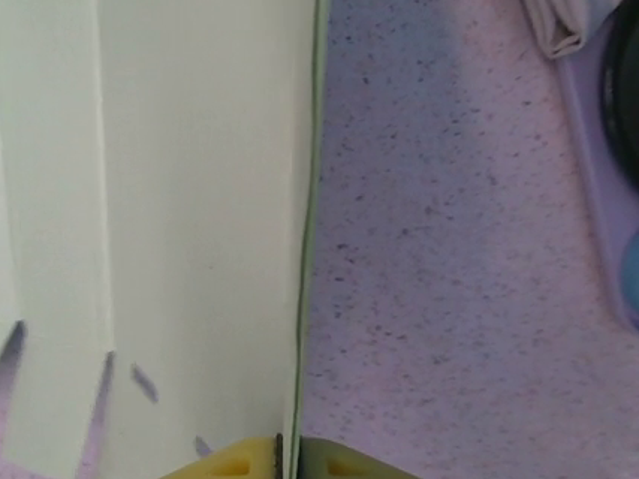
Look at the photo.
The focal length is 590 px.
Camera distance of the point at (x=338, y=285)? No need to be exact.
about 29 centimetres

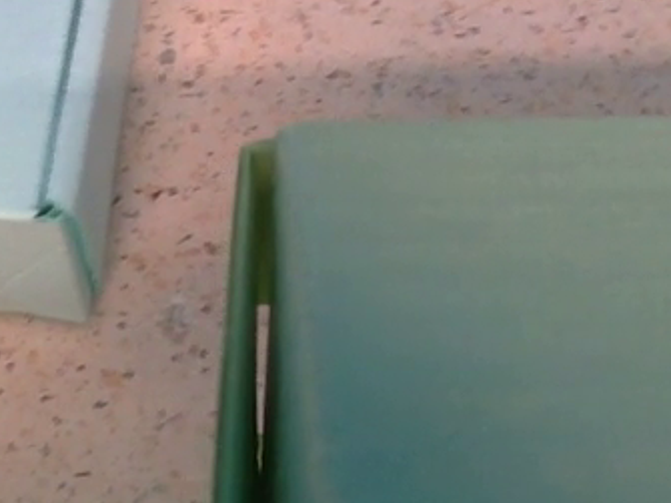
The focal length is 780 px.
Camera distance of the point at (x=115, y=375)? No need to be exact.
about 17 centimetres

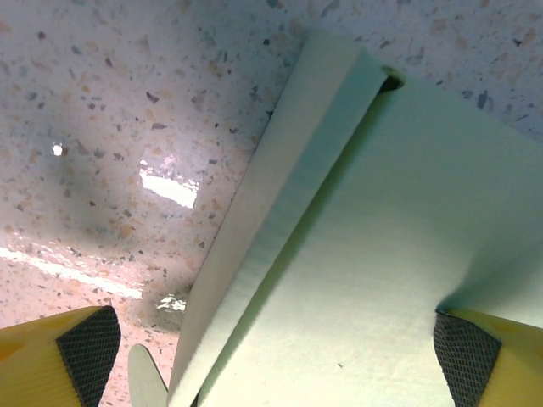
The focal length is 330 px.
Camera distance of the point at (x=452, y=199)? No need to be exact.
about 7 centimetres

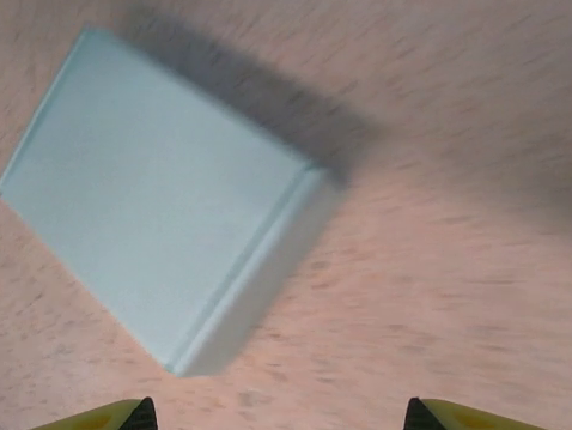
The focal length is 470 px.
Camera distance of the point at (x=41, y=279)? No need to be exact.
about 28 centimetres

